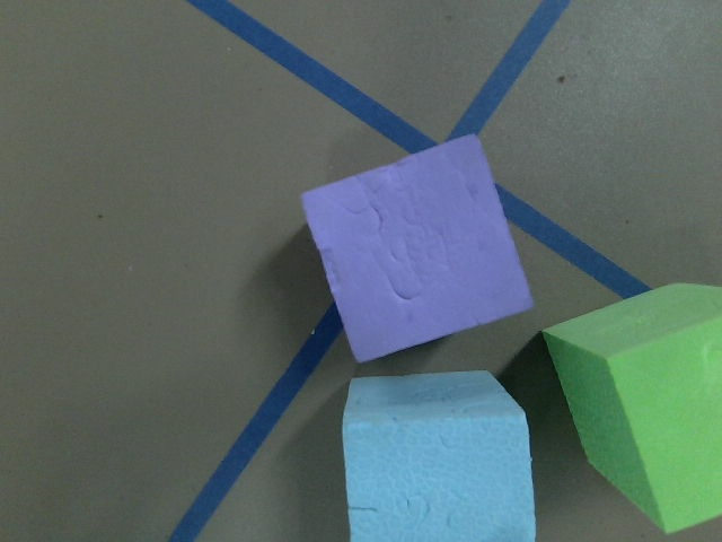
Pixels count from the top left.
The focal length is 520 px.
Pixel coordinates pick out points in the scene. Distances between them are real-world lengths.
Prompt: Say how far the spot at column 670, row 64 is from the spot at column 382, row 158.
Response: Just about 13 centimeters.

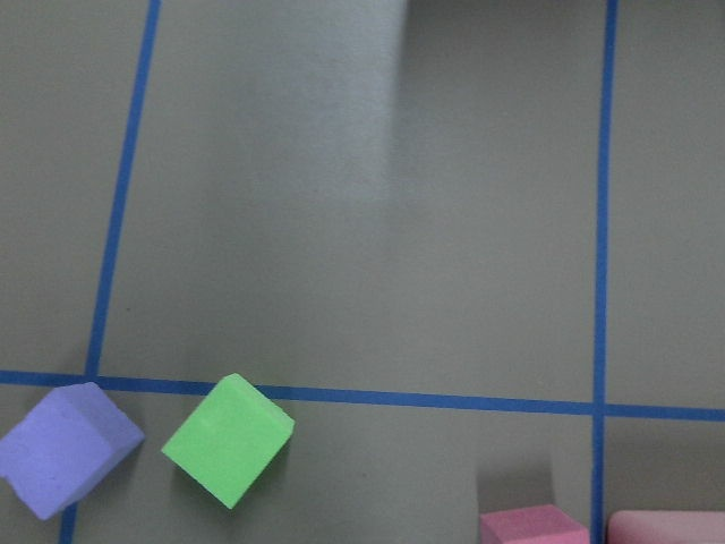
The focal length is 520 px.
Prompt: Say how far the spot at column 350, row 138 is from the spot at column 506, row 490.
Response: Just about 31 centimeters.

